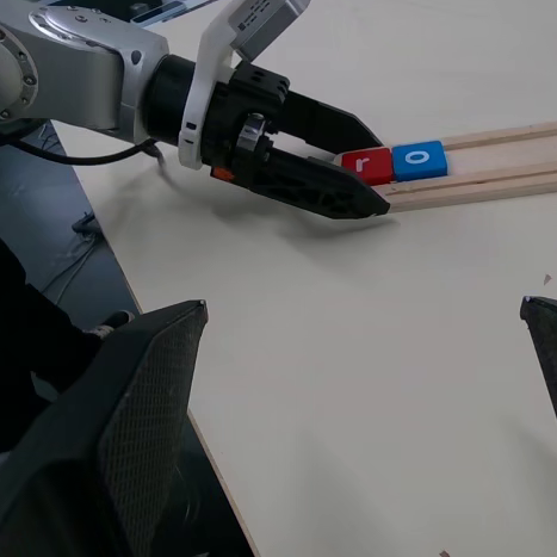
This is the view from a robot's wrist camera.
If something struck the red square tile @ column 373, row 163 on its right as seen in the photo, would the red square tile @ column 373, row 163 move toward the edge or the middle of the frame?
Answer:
the middle
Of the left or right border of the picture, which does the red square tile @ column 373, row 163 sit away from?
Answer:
left
